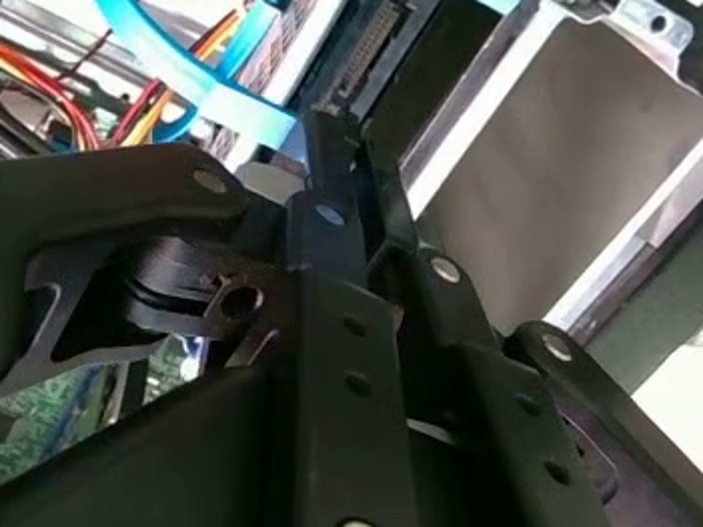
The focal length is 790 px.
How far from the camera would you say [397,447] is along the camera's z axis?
0.259ft

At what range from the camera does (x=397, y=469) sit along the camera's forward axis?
0.251 feet

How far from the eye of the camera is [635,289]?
0.576 feet

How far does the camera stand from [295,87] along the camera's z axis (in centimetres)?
17.2

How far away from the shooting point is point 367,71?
16.6 centimetres

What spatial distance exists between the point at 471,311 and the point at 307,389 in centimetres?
4.4

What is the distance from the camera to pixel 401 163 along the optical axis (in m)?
0.178

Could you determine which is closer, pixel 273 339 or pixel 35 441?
pixel 273 339

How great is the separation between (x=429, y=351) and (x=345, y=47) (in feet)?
0.273

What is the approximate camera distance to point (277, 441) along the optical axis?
7.8 centimetres

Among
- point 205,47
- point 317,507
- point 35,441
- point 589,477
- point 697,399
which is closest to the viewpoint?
point 317,507

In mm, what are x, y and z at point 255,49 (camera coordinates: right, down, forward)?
(-29, -64, 232)

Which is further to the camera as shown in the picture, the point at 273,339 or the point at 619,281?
the point at 619,281

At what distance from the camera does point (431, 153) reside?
176 millimetres

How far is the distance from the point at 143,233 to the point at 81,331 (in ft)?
0.061

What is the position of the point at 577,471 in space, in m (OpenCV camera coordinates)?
(0.024, 0.022, 0.088)

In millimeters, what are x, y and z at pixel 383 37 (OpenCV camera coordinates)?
(6, -47, 162)

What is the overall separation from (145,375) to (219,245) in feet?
0.812

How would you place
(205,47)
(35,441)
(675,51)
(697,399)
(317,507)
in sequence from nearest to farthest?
(317,507)
(675,51)
(205,47)
(35,441)
(697,399)

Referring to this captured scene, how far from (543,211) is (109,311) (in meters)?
0.170

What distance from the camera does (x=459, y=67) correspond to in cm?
16.6

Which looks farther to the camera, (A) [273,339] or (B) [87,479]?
(A) [273,339]

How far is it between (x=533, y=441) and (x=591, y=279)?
3.84 inches
